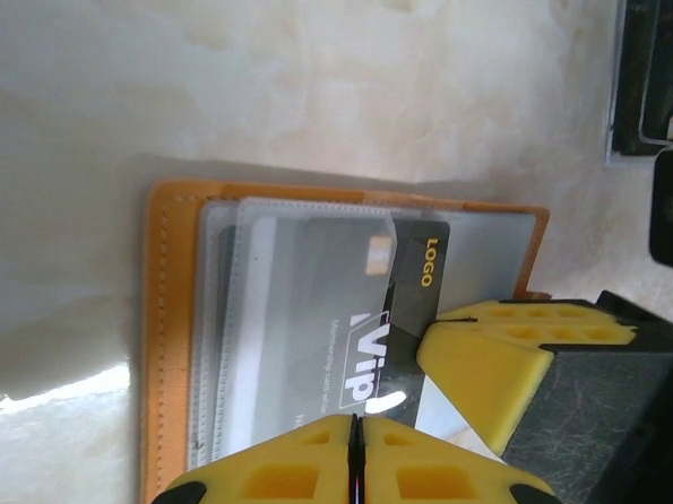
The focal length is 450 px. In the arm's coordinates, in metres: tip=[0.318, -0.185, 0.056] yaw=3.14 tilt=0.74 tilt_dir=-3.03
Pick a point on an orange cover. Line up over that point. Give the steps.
Orange cover: at (177, 202)
Where the gripper would land: (274, 371)
Offset right in the picture: about -0.016 m
Offset up in the picture: about 0.046 m
Picture right, in the arm's axes = (cos(yaw), sin(yaw)) = (cos(3.14), sin(3.14)) = (-1.000, 0.002)
Picture up, in the arm's axes = (-sin(yaw), cos(yaw)) = (-0.002, -1.000)
Move = offset right * picture right + offset up * picture up = -0.016 * (-1.000, 0.002) + 0.046 * (-0.002, -1.000) = (0.016, -0.046) m
New position = tip + move = (0.318, -0.185) + (0.016, -0.046) = (0.334, -0.231) m
Length of the move = sqrt(0.016^2 + (-0.046)^2) = 0.049 m
Lined up before moving (within 0.02 m)? 0.049 >= 0.02, so no
